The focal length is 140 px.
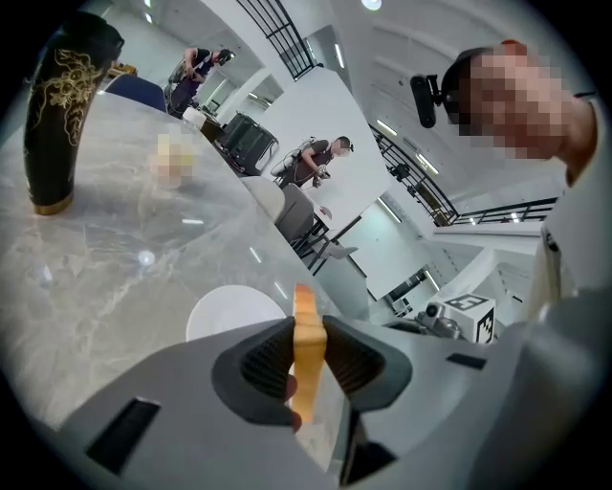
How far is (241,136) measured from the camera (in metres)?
2.476

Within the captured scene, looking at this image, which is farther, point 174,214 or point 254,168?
point 254,168

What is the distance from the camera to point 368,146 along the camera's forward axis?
2.288 metres

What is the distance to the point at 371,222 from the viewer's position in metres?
4.110

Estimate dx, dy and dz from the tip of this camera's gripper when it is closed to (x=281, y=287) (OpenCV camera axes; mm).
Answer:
(-59, 32, 171)

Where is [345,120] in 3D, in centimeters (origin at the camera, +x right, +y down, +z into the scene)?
(77.3, -252.0, 232.1)

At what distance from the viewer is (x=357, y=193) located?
249.2 cm

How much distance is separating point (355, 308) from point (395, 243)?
266.9cm

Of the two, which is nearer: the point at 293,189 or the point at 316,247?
the point at 293,189

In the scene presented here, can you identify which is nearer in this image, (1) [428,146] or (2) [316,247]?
(2) [316,247]

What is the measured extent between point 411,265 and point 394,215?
65.46 inches

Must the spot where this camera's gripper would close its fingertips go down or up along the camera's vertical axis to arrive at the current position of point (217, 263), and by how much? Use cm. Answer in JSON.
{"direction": "up", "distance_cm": 2.5}

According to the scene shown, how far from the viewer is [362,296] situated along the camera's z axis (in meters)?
3.228

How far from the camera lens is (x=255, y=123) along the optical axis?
238.5cm

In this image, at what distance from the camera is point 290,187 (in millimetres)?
1119

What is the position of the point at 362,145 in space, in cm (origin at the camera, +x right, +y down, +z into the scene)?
(105.0, -187.6, 231.6)

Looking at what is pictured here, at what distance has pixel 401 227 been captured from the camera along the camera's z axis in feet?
12.728

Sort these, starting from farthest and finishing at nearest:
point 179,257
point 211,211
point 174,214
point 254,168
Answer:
1. point 254,168
2. point 211,211
3. point 174,214
4. point 179,257

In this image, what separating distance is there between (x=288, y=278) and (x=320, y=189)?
8.632 feet

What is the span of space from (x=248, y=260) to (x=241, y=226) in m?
0.101

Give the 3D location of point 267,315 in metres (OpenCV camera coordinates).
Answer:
(-0.057, 0.100, 0.190)

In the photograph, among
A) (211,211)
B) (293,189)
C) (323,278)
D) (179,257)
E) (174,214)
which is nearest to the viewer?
(179,257)

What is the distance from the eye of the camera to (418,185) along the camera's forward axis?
10.500 ft

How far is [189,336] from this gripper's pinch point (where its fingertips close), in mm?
126

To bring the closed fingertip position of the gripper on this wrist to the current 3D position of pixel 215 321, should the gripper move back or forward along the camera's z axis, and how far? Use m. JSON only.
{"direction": "forward", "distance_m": 0.023}

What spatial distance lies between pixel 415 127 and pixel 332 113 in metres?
2.933

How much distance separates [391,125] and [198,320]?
571.1 centimetres
